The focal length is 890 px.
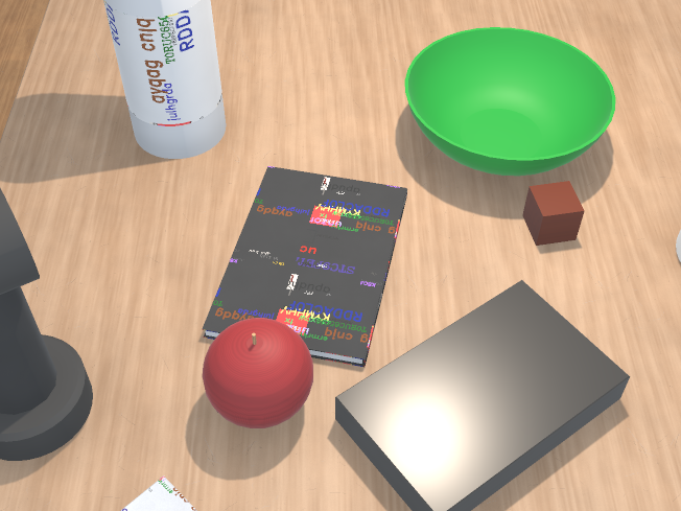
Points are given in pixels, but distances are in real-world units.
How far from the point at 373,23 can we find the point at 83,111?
0.328 m

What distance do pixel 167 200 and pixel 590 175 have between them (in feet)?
1.281

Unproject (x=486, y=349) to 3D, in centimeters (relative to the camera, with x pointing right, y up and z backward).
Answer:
(10.8, -7.0, -66.1)

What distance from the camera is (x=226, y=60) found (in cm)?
94.2

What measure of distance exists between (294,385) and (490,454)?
14.2 cm

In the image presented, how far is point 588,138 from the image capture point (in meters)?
0.815

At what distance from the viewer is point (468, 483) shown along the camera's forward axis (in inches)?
23.23

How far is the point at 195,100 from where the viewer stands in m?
0.800

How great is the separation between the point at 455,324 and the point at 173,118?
32.2 centimetres

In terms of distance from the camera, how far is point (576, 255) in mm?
763

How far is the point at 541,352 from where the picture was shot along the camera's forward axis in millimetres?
659

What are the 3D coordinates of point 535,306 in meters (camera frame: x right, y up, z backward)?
(0.151, -0.040, -0.687)

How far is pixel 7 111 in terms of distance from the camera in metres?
2.070

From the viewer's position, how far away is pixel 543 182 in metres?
0.822

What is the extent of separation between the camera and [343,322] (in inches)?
27.67

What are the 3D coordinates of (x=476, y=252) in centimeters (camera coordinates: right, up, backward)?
(11.7, 0.3, -76.6)

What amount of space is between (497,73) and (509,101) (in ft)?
0.103

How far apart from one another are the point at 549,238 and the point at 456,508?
27.6 cm
